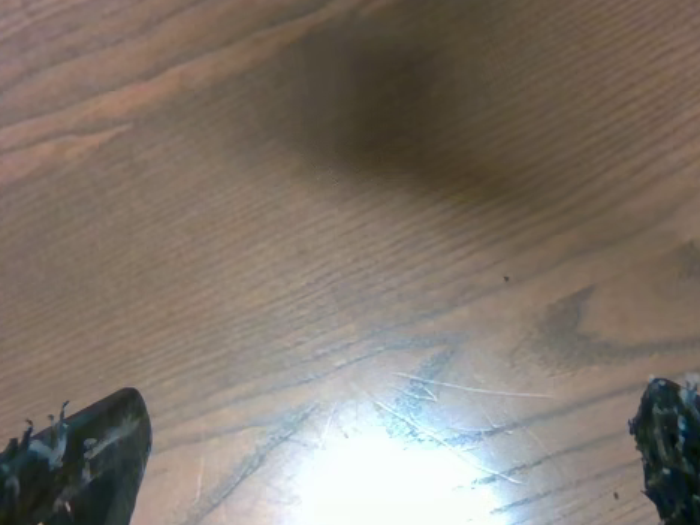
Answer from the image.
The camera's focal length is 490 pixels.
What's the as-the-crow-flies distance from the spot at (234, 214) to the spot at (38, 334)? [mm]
The distance is about 128 millimetres.
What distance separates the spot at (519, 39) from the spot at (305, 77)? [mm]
It comes to 115 millimetres.
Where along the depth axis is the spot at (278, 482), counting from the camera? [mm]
Looks like 258 millimetres.
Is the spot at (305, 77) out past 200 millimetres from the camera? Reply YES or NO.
YES.
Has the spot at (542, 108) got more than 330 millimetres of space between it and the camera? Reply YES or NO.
NO.
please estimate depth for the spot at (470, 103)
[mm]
I'd say 252 millimetres.
